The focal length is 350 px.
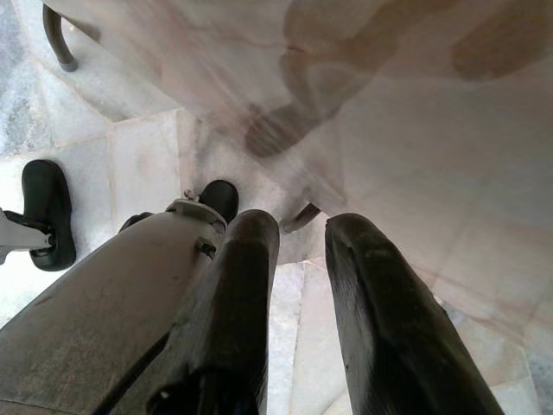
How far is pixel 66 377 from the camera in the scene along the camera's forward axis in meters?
0.10

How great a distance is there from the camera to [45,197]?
1.968ft

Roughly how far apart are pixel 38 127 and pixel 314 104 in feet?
2.05

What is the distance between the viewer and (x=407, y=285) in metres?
0.06

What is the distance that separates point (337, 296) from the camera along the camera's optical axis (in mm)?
93

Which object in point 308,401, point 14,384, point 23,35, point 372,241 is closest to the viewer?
point 372,241

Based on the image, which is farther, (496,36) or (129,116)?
(129,116)

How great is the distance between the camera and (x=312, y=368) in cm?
69.4

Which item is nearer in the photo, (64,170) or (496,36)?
(496,36)

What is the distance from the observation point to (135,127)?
0.62 metres

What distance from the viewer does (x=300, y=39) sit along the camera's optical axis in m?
0.13

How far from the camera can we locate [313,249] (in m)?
0.67

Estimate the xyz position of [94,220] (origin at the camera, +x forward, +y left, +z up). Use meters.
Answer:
(0.632, 0.327, -0.028)

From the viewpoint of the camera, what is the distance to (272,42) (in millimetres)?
140

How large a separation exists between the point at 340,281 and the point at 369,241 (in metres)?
0.01

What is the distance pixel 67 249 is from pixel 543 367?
3.275ft

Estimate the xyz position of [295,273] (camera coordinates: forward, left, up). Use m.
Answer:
(0.668, -0.039, -0.131)

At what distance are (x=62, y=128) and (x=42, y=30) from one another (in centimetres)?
16.4

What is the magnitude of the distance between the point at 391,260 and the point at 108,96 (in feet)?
2.15

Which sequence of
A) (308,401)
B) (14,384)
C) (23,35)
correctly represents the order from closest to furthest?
(14,384), (23,35), (308,401)

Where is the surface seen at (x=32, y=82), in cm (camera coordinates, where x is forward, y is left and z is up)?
(59.9, 41.8, 21.2)

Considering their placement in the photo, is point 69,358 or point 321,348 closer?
point 69,358

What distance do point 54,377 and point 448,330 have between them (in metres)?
0.11
